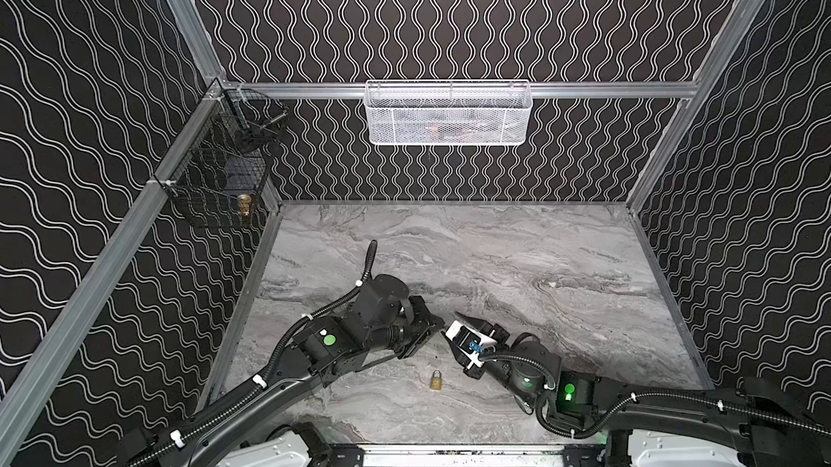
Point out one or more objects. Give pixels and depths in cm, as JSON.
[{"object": "red item in white basket", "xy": [436, 127], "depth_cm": 97.1}, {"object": "brass object in black basket", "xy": [244, 199], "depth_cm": 82.3}]
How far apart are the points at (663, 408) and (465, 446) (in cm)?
42.9
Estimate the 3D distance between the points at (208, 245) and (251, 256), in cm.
22.8
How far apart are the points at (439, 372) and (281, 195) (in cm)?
77.7
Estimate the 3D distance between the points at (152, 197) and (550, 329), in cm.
90.2
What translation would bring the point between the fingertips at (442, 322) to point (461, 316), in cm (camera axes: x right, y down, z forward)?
3.5, -1.8, -2.6
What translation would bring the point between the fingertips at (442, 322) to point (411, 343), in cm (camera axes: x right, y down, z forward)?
-5.5, 1.7, -8.5
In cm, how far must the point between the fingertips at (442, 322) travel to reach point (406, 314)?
10.9
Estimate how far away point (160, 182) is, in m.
0.70
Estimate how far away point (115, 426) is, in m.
0.64
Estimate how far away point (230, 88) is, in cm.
92.8
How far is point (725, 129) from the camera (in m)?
0.88
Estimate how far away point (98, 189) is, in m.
0.60
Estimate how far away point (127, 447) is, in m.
0.40
